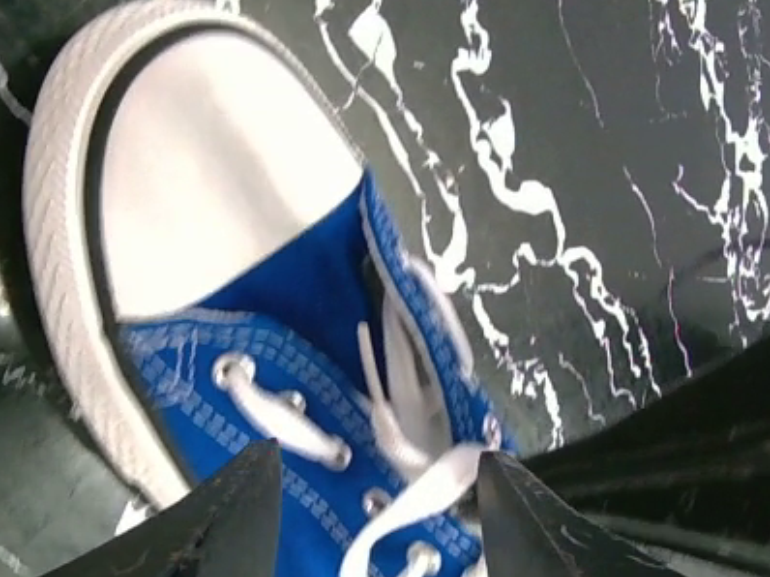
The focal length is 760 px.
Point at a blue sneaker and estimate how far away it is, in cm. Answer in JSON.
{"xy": [233, 295], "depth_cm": 16.4}
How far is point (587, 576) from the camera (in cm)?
8.4
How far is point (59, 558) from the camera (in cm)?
19.0
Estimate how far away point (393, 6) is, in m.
0.229
